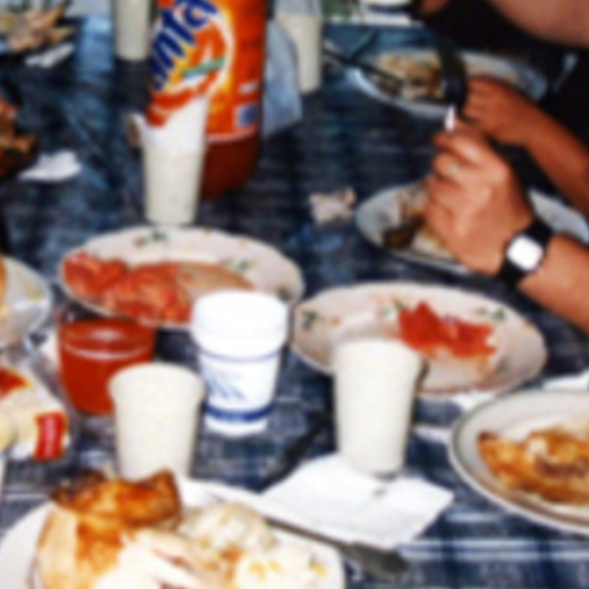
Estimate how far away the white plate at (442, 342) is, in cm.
202.5
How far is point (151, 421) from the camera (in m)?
1.62
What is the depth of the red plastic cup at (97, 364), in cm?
179.3
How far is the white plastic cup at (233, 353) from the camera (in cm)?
176.7
